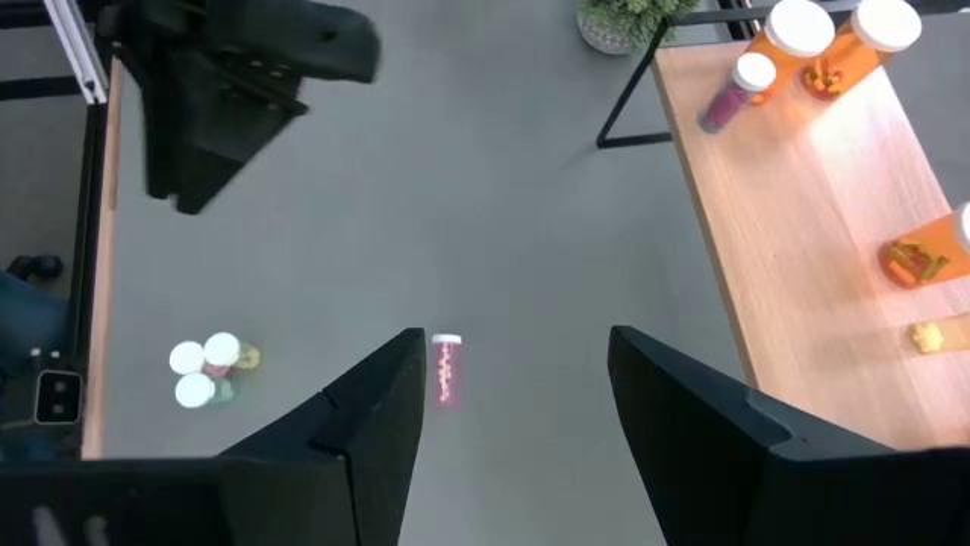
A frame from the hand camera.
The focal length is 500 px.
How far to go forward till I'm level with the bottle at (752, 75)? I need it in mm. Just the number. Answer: 266
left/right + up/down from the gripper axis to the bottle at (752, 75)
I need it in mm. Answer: right by 175; up by 64
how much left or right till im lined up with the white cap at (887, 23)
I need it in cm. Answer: right by 27.1
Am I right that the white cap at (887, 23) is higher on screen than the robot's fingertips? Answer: yes
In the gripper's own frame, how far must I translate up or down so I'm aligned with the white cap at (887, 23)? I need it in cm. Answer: up by 9.7
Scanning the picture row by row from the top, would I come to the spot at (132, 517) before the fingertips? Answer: no
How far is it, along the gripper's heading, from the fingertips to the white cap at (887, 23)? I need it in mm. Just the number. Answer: 282
